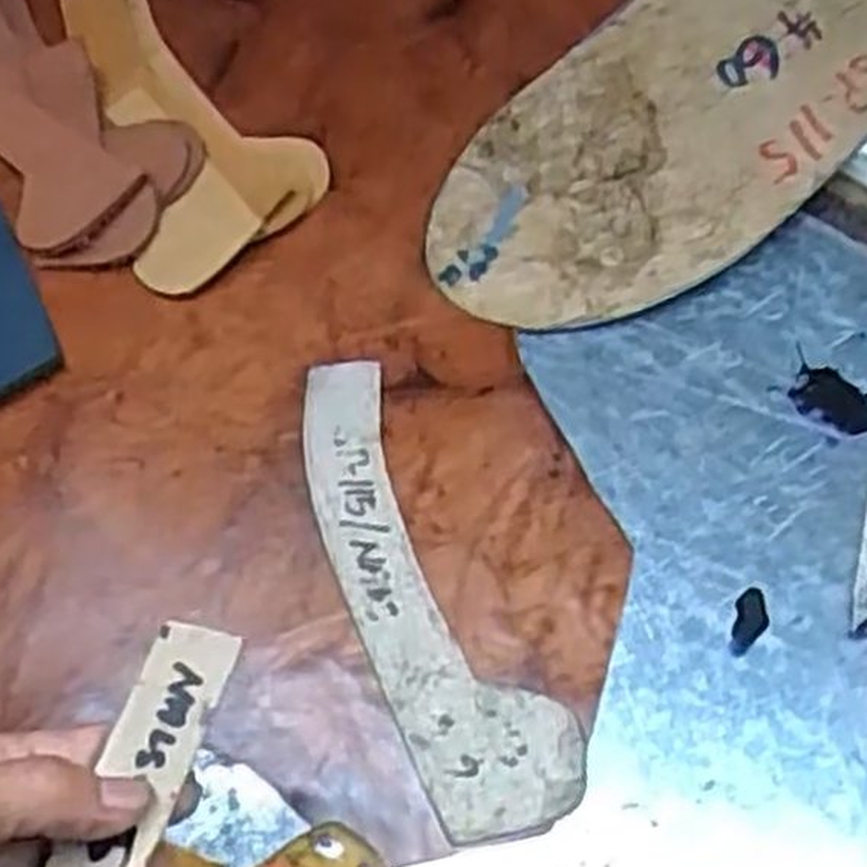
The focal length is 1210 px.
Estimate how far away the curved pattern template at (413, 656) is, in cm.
46.2
